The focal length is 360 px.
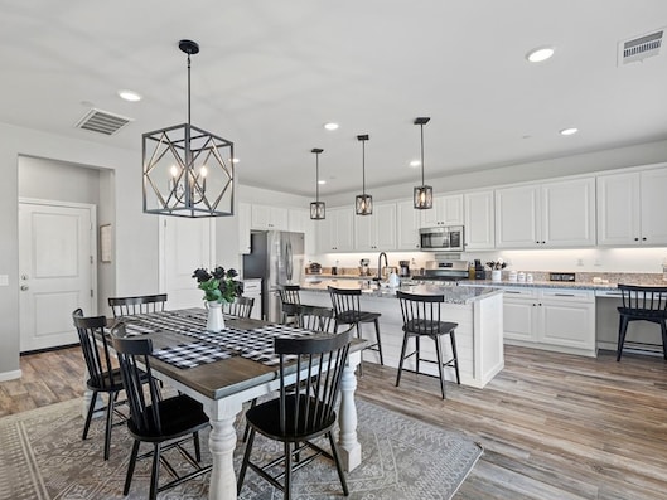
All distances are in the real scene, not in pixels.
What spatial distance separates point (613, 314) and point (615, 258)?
76cm

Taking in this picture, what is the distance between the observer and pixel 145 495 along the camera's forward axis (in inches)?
75.8

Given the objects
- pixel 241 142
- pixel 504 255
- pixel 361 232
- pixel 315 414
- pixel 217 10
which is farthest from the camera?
pixel 361 232

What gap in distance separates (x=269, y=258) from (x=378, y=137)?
3.20 m

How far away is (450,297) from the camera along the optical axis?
11.5 ft

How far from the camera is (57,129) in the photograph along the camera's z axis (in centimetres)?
388

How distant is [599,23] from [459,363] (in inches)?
114

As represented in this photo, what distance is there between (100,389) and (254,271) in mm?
4410

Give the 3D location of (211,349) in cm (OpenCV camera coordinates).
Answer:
(-71, 58, 207)

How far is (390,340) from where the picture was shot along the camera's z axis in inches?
162

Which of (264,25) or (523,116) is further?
(523,116)

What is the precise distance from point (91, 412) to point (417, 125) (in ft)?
12.9

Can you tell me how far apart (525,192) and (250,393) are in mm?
5213

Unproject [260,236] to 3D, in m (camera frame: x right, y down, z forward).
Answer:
(-1.36, -0.25, 6.65)

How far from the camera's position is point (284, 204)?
7.59 m

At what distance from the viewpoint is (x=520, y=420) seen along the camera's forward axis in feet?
9.37

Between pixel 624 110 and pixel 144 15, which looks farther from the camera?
pixel 624 110

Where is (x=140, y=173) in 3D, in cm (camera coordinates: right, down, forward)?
(-260, -103, 480)

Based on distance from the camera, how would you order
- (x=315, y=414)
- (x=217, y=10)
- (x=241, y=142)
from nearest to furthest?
1. (x=315, y=414)
2. (x=217, y=10)
3. (x=241, y=142)

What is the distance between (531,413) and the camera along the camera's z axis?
9.74 feet

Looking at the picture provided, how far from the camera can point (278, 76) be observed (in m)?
2.86

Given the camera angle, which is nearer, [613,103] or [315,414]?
[315,414]

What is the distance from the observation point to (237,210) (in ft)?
20.6
